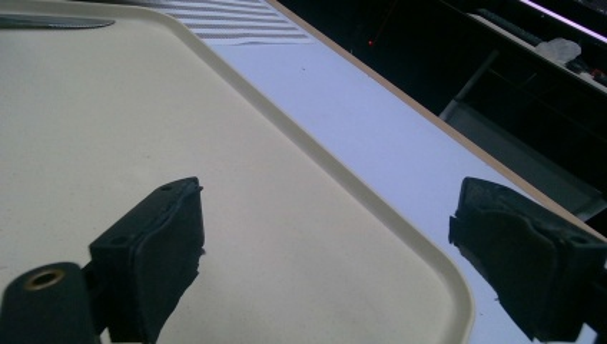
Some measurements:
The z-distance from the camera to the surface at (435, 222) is 26 cm.
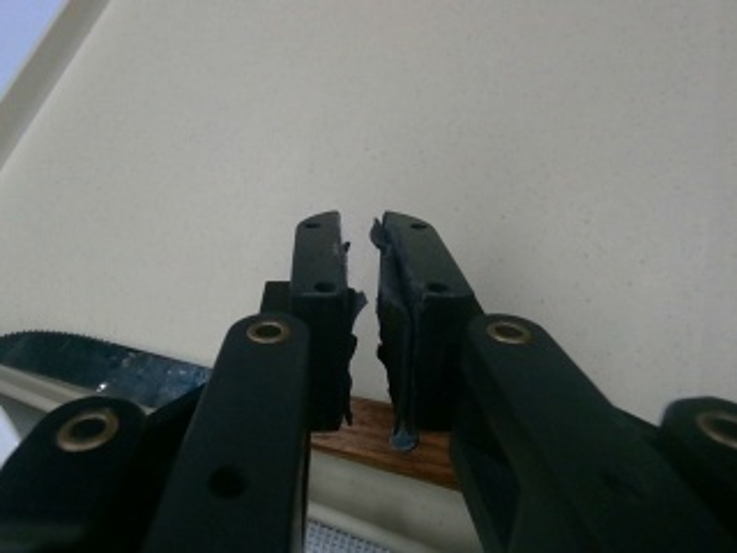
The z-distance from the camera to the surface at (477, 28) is 17 cm.
